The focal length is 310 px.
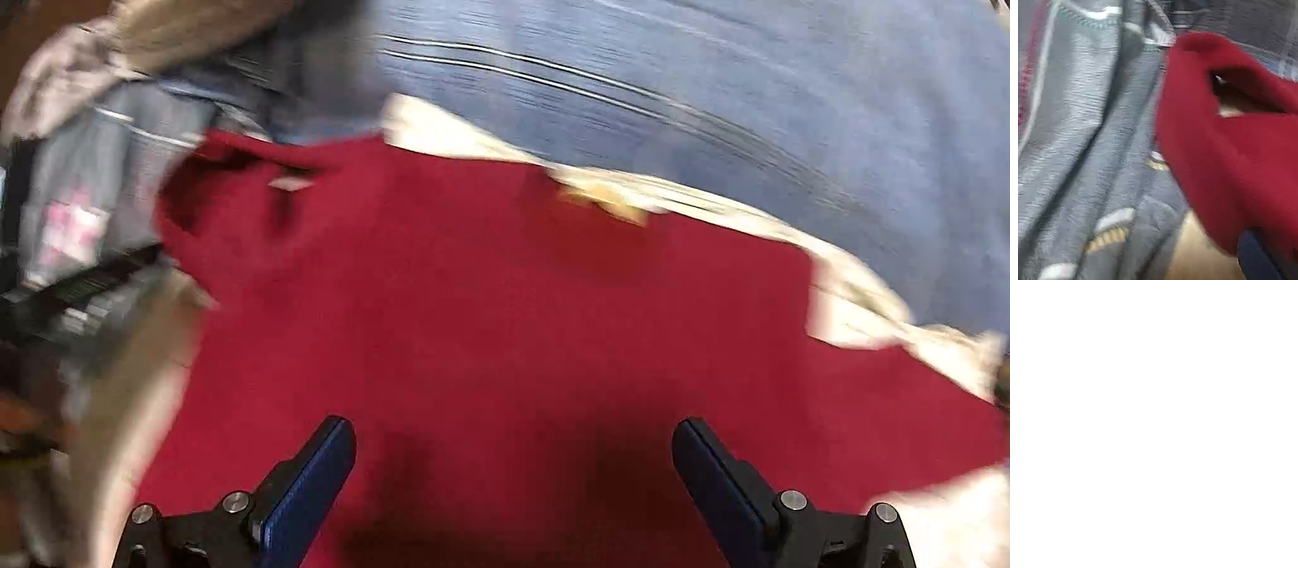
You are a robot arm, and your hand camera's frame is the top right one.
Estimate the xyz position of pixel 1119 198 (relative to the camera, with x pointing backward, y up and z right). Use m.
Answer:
(-0.157, -0.030, -0.020)

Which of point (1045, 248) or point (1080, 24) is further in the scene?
point (1080, 24)

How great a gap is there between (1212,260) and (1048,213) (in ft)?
0.280

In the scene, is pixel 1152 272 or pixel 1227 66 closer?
pixel 1152 272

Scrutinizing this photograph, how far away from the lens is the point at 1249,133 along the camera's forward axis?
17.4 centimetres

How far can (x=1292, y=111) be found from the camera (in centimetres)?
19.8

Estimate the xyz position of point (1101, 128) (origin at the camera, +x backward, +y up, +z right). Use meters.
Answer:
(-0.193, 0.008, -0.036)

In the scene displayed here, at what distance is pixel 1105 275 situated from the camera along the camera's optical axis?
0.411 ft

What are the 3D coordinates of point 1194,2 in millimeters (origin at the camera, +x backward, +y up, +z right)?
(-292, 140, 40)

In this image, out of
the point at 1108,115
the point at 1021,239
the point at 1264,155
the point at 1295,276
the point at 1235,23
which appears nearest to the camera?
the point at 1295,276

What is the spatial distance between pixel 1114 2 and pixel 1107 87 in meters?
0.068

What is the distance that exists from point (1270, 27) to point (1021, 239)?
0.951 ft

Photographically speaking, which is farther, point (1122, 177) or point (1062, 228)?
point (1122, 177)

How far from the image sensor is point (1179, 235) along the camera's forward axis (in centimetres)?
15.8

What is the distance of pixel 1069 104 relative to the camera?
18.4cm

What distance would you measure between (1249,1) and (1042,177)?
0.258 metres

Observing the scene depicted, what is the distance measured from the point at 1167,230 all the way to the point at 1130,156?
5.1 cm

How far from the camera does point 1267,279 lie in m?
0.092

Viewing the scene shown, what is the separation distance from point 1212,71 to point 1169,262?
0.106 metres

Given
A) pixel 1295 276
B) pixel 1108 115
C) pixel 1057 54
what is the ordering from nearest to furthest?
1. pixel 1295 276
2. pixel 1057 54
3. pixel 1108 115

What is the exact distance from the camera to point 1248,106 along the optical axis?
0.223 m

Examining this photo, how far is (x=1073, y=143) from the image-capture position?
174 millimetres

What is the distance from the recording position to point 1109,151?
7.07 inches
